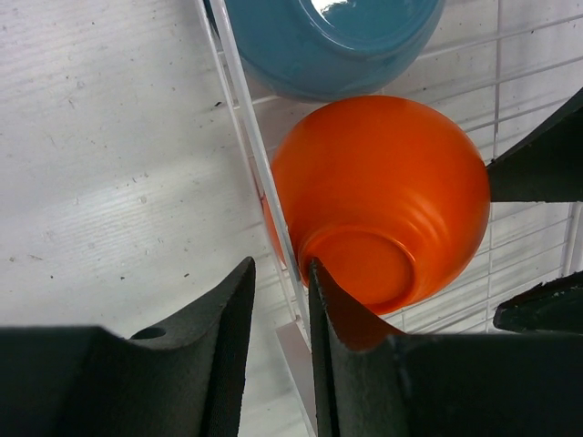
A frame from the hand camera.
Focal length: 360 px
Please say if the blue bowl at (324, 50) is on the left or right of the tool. Right.
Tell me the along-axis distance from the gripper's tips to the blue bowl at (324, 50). 62 millimeters.
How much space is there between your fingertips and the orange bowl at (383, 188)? 57 millimeters.
